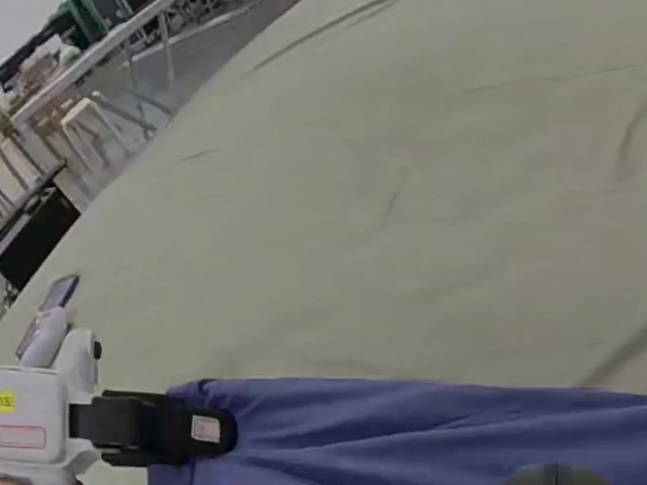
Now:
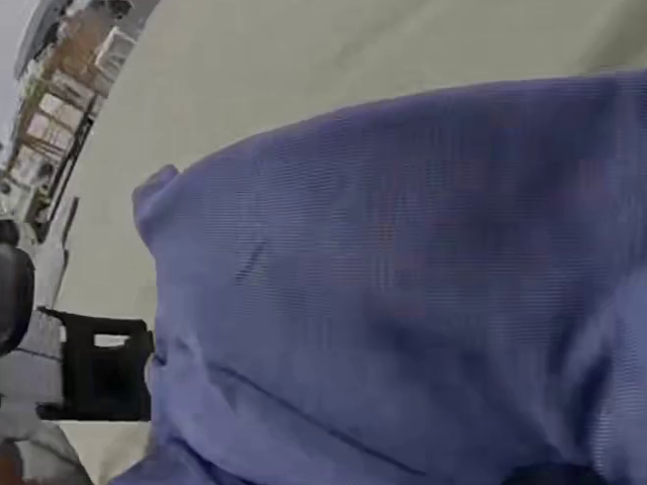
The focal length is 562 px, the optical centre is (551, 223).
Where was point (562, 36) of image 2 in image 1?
[578, 339]
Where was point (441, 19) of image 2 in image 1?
[504, 301]
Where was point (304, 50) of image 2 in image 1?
[387, 276]
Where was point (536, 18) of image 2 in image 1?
[565, 324]
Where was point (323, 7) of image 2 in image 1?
[402, 247]
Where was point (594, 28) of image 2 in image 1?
[595, 340]
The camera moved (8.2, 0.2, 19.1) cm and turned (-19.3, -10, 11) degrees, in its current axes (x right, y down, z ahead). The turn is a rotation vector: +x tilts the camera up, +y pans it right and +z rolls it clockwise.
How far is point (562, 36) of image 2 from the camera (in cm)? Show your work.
In image 1: (578, 339)
Lens distortion: too large to triangulate
Depth ≈ 17.6 cm
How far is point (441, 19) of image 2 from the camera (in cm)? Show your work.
In image 1: (504, 301)
Lens distortion: too large to triangulate
Depth ≈ 22.4 cm
